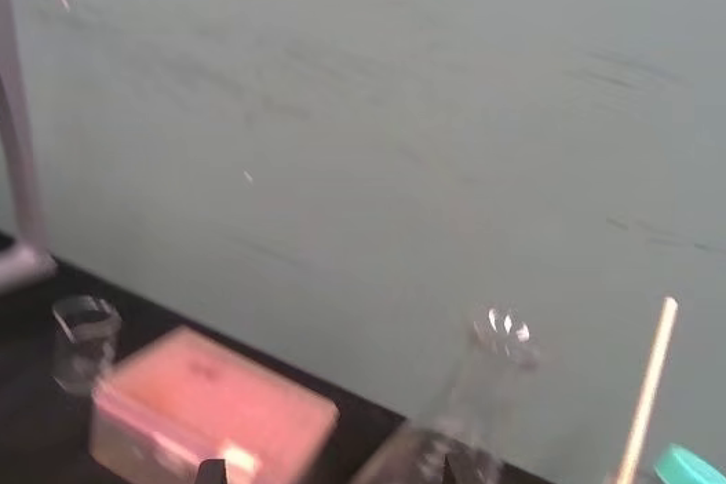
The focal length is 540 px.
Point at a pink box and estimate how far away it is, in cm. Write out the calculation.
Position in the image: (185, 401)
Edge pixels: (113, 374), (297, 482)
Span in pixels = √((297 − 113)² + (482 − 374)²) = 213 px
True span ≈ 11.7 cm
Distance from the camera = focal length × true span ÷ span in pixels = 540 × 11.7 ÷ 213 = 29.7 cm
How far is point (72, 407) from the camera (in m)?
0.35
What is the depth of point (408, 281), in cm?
66.9
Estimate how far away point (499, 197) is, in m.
0.60
